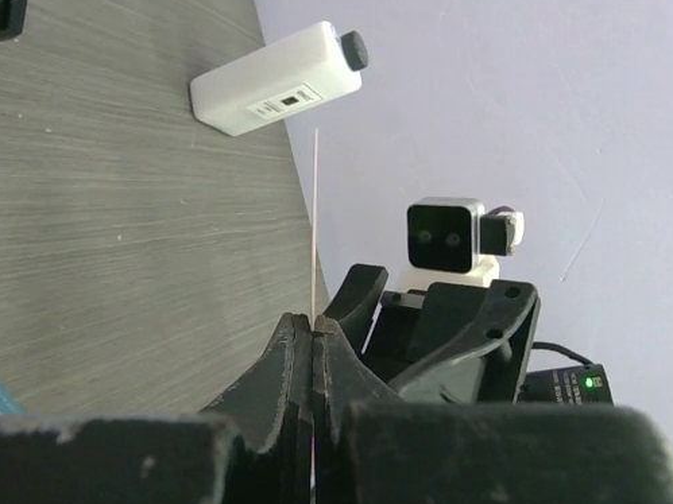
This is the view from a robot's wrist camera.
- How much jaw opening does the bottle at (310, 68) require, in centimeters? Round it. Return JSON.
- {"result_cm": 7}
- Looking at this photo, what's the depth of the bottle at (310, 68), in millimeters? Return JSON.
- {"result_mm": 488}
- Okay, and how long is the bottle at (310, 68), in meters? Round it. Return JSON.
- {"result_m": 0.18}
